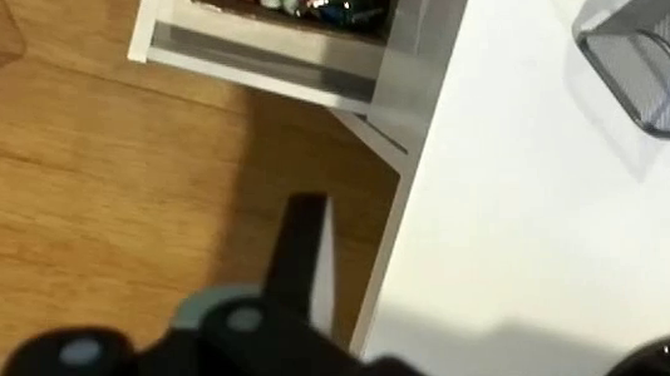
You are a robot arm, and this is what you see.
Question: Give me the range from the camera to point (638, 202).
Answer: Around 66.0 cm.

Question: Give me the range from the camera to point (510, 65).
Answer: Around 62.0 cm.

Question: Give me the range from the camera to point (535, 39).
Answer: Around 61.9 cm.

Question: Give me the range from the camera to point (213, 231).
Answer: Around 138.7 cm.

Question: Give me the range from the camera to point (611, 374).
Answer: Around 68.5 cm.

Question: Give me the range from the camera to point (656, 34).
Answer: Around 54.0 cm.

